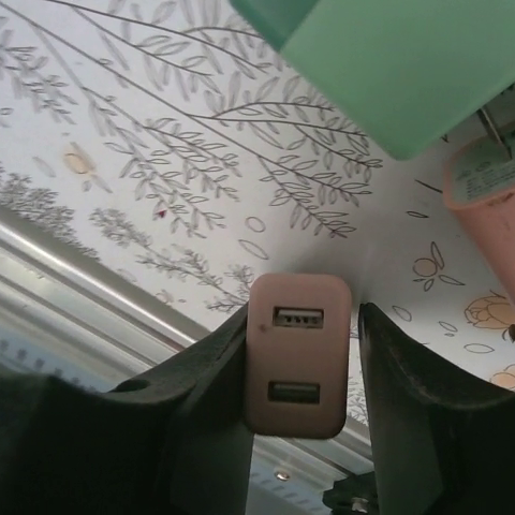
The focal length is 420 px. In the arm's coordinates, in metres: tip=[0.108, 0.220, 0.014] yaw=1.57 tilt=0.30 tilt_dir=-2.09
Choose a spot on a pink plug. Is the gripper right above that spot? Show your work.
Pink plug: at (296, 370)
Spot straight below the gripper: (316, 297)
Error right in the image ~ 0.006 m (as if seen from straight overhead; perspective puts the point's pixel left of the landing spot)
Error up in the image ~ 0.017 m (as if seen from straight overhead; perspective puts the point's pixel below the landing spot)
Image right, in the arm's axes = (cos(yaw), sin(yaw)) = (cos(1.57), sin(1.57)) = (0.001, 1.000)
Image up, in the arm's axes = (-sin(yaw), cos(yaw)) = (-1.000, 0.001)
Move = error right * image right + error up * image up = 0.006 * (0.001, 1.000) + 0.017 * (-1.000, 0.001) = (-0.017, 0.006) m
Goal = tip + move = (0.108, 0.220) + (-0.017, 0.006) = (0.091, 0.226) m
Length of the move = sqrt((-0.017)**2 + 0.006**2) = 0.018 m
Lined up (within 0.02 m)? 0.018 < 0.02, so yes
